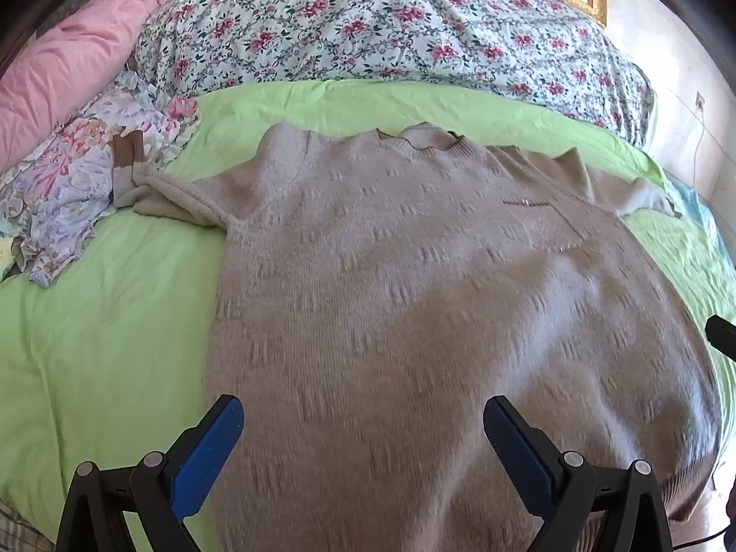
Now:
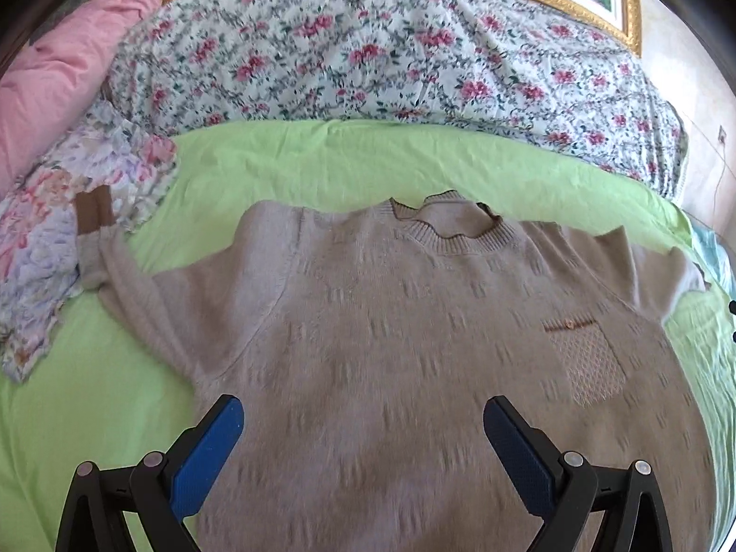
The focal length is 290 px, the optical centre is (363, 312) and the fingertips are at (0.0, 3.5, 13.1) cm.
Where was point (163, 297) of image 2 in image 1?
[200, 187]
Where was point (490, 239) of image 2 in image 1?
[456, 151]
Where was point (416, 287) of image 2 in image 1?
[396, 171]
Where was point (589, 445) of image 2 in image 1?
[550, 266]
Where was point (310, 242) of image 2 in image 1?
[315, 152]
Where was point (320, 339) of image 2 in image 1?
[325, 197]
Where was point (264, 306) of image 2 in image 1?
[283, 180]
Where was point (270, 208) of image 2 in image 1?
[286, 127]
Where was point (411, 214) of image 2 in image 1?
[392, 137]
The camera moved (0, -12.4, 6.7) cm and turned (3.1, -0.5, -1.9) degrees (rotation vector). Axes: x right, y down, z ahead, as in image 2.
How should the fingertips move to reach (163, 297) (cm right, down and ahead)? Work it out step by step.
In image 1: (200, 187)
Lens distortion: too large to triangulate
Depth ≈ 22.9 cm
Right of the camera ≈ -19.1 cm
Down from the camera ≈ -1.4 cm
From the fingertips = (right, down, depth) - fingertips = (-19.1, -1.4, 22.9) - (0.0, 3.5, 13.1) = (-19.1, -4.9, 9.8) cm
Between the fingers? no
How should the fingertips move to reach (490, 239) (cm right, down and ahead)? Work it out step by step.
In image 1: (456, 151)
Lens distortion: too large to triangulate
Depth ≈ 29.7 cm
Right of the camera ≈ 14.4 cm
Down from the camera ≈ -8.2 cm
From the fingertips = (right, down, depth) - fingertips = (14.4, -8.2, 29.7) - (0.0, 3.5, 13.1) = (14.4, -11.7, 16.6) cm
Between the fingers? no
